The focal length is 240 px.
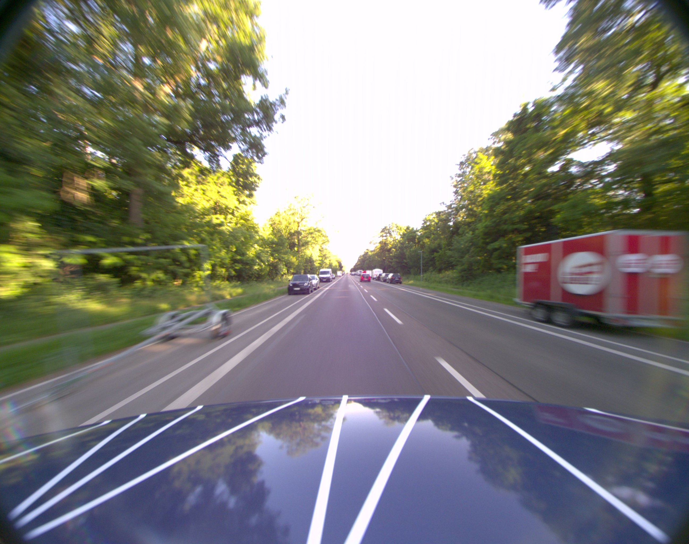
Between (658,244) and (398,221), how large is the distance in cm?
7571

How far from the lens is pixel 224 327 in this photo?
20.1 feet

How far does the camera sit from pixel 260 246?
30.0 metres

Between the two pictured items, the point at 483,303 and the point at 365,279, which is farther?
the point at 365,279

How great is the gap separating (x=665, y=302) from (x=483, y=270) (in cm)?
2597

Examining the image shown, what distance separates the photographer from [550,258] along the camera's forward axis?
7.54 m

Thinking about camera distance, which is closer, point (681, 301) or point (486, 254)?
point (681, 301)

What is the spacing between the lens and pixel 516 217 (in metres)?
20.2

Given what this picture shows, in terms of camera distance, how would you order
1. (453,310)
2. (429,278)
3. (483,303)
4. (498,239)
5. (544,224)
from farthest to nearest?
(429,278)
(498,239)
(544,224)
(483,303)
(453,310)

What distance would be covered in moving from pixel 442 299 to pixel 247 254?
18514 millimetres

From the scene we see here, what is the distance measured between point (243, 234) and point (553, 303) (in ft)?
85.6

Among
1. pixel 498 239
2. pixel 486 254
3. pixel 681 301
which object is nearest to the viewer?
pixel 681 301

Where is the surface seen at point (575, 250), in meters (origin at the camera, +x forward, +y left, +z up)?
(6.71, -6.36, 0.68)

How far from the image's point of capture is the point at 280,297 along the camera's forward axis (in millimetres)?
17256

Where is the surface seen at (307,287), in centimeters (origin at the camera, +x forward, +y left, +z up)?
(1806, 289, -93)

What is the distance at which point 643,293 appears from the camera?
18.5 ft

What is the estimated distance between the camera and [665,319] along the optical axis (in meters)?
5.66

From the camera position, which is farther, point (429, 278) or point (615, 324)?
point (429, 278)

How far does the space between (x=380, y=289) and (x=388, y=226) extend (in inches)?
2289

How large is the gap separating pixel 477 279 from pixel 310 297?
17705 mm

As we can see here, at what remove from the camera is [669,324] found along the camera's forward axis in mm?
5655

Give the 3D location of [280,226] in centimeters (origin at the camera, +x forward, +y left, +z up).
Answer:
(5336, 1442, 1064)

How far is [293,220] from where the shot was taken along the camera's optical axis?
54287 millimetres
